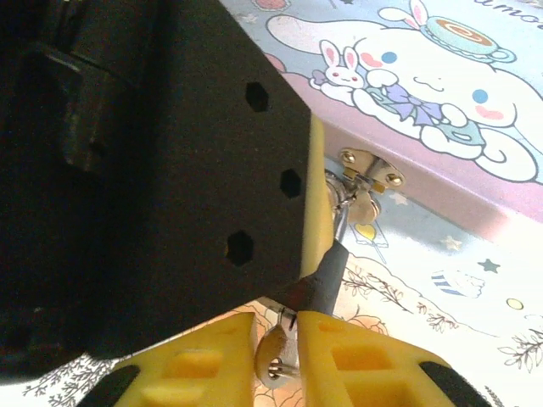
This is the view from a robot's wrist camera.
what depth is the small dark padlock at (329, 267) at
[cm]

About 9.9 cm

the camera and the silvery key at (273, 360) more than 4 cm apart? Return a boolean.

True

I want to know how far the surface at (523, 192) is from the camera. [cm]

About 9.4 cm

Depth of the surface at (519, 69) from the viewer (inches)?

About 4.9 in

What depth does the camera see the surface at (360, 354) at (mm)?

About 72 mm

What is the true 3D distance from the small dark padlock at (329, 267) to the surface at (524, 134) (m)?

About 0.077 m

